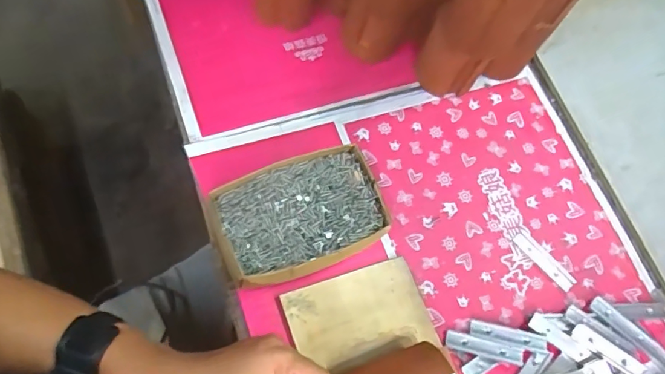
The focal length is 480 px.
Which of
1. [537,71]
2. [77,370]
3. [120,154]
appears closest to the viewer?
[77,370]

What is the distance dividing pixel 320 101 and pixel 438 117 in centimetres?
15.0

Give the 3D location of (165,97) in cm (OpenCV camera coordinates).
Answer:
(-42.8, -22.6, 122.0)

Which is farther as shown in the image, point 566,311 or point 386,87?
point 386,87

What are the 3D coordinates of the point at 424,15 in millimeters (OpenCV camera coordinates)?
(106, -199, 584)

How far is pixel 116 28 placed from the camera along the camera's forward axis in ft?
4.838

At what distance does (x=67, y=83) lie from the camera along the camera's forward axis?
123.5 cm

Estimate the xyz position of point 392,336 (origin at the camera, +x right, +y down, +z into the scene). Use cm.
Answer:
(6.1, 15.7, 50.0)

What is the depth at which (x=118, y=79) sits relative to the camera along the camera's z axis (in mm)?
1255

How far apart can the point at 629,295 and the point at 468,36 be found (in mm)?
337

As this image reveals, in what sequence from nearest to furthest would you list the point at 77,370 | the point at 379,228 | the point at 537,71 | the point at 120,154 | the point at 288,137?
1. the point at 77,370
2. the point at 379,228
3. the point at 288,137
4. the point at 537,71
5. the point at 120,154

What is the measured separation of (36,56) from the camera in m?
1.470

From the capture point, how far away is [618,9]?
69.9 cm

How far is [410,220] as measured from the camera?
1.841 ft

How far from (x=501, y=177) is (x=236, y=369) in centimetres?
40.1

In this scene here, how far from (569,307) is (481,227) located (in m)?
0.125

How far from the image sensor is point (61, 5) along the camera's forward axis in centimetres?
144.5

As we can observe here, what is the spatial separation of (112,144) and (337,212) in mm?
938

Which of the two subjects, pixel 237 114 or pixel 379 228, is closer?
pixel 379 228

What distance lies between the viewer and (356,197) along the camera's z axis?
0.517m

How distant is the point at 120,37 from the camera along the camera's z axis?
1479 mm

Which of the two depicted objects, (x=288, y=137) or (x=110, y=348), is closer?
(x=110, y=348)

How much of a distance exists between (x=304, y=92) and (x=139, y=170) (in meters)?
0.778
